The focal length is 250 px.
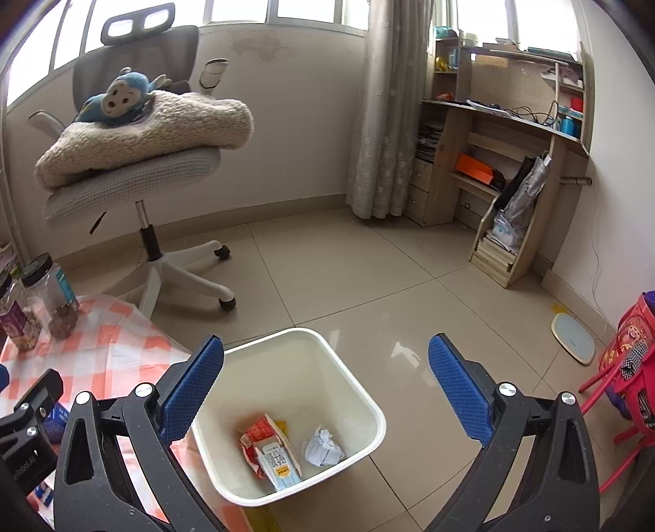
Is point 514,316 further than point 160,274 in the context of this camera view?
Yes

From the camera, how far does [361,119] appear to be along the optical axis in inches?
41.66

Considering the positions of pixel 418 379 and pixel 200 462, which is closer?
pixel 200 462

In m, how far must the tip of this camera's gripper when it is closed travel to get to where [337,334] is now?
0.618

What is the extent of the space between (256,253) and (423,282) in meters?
0.697

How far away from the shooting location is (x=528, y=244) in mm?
809

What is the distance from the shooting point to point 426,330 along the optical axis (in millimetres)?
743

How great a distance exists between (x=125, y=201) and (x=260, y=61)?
968 millimetres

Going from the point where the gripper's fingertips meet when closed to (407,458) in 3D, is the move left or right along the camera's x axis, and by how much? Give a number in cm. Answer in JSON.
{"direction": "right", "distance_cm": 17.7}

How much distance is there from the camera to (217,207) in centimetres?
118.4

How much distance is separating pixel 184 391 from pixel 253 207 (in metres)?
1.293

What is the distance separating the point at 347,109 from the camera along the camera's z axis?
117.4 cm

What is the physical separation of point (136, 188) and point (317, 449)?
606mm

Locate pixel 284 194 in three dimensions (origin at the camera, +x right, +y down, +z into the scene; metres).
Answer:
(-0.234, -0.392, 1.313)

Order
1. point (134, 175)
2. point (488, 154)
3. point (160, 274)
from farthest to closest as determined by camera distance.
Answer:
point (488, 154), point (160, 274), point (134, 175)

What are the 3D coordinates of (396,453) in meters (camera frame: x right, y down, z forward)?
(0.154, 0.415, 0.434)

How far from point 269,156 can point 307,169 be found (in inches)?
8.88

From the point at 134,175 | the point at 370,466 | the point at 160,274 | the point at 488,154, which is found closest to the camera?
the point at 134,175

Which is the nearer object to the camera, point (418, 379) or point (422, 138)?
point (418, 379)

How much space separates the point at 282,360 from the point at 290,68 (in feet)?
4.092

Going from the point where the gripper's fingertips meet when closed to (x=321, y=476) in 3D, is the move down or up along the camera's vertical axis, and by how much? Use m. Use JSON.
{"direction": "down", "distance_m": 0.190}

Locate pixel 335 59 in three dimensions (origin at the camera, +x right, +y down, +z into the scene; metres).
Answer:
(0.043, -1.081, 0.981)

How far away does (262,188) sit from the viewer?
1.238 m

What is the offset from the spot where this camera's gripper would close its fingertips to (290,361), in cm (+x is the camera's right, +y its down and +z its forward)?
(-6.3, 12.0, 26.7)

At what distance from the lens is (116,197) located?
348 mm

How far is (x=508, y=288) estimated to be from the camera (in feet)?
3.033

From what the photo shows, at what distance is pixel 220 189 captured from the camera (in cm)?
114.0
